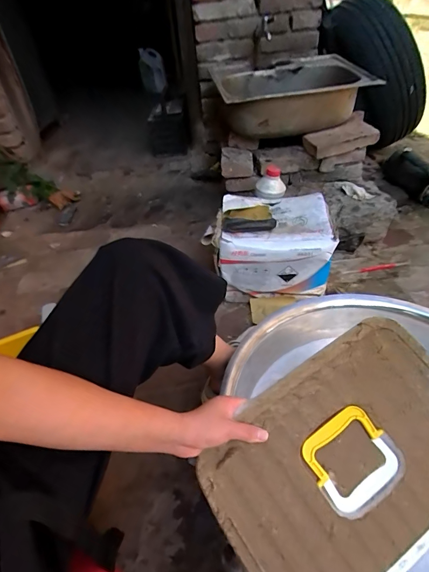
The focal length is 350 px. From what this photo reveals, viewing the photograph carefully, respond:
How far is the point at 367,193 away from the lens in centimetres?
116.4

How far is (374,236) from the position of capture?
1.235 m

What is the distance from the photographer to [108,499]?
2.396 ft

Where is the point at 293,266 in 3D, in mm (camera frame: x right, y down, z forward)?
(217, -55, 976)

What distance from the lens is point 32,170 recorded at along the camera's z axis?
65.84 inches

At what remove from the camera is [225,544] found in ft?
2.098

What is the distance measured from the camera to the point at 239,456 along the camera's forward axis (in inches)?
18.94

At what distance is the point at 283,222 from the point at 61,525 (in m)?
0.847

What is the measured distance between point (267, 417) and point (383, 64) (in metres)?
1.587

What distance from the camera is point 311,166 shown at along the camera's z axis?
125.6 centimetres

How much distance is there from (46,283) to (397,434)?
45.13 inches

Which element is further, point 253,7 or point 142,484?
point 253,7

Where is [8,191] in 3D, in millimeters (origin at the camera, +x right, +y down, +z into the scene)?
(-950, -435, 1633)

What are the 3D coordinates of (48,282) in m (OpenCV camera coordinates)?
(-0.581, -0.012, 1.243)

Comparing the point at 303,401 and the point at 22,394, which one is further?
the point at 303,401

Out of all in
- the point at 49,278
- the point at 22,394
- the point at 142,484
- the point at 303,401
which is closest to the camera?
the point at 22,394

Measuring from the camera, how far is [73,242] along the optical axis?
1447 mm

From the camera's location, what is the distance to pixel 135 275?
507 millimetres

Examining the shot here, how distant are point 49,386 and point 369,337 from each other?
1.439 ft

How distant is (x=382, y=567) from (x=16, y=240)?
1544 millimetres

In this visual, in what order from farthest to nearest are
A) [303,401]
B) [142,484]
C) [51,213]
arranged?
[51,213] > [142,484] > [303,401]

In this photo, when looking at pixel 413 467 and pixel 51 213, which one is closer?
pixel 413 467

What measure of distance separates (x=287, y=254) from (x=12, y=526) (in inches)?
31.14
